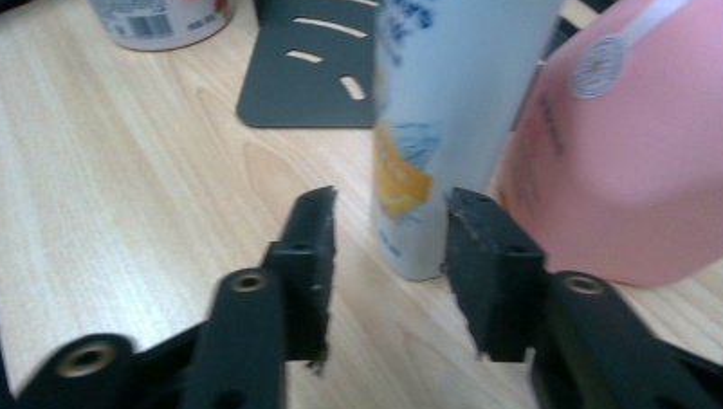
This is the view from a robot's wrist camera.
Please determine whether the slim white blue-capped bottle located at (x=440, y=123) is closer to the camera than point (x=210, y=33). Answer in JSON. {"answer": true}
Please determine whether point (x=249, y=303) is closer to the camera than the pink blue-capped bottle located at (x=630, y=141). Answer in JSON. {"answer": true}
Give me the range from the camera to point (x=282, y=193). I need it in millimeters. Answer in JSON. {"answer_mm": 192}
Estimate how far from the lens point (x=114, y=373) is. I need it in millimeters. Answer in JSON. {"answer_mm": 53}
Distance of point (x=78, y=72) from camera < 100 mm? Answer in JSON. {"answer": false}
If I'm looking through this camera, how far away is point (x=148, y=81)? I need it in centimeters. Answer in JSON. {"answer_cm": 24.1}
